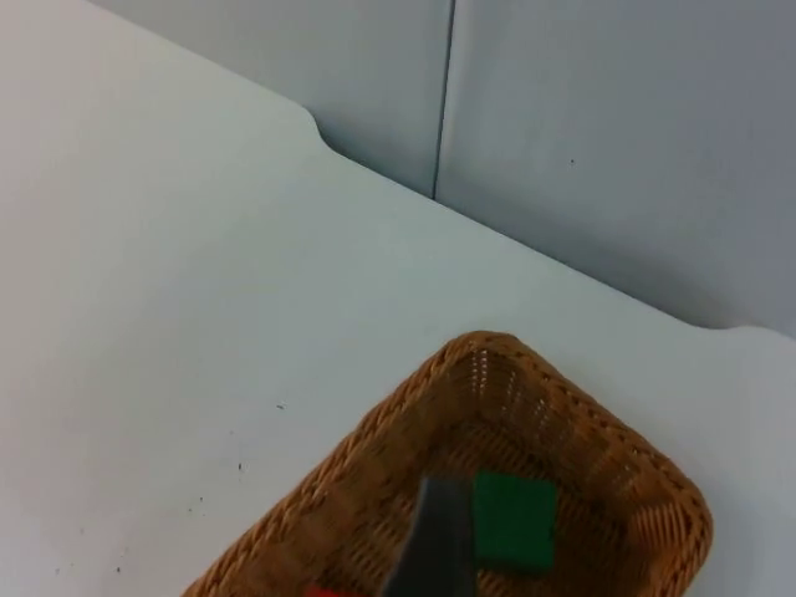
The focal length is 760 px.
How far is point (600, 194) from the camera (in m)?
0.566
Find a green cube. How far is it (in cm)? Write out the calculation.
Position in the image: (513, 520)
Endpoints: (511, 569), (515, 476)
Apparent span = sqrt((515 - 511)**2 + (569 - 476)**2) = 93 px
True span ~ 5.3 cm
Depth = focal length * true span / apparent span = 760 * 5.3 / 93 = 43.3 cm
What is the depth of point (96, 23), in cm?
73.1
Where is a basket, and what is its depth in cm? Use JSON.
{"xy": [598, 435], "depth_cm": 47.0}
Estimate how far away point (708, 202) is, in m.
0.516
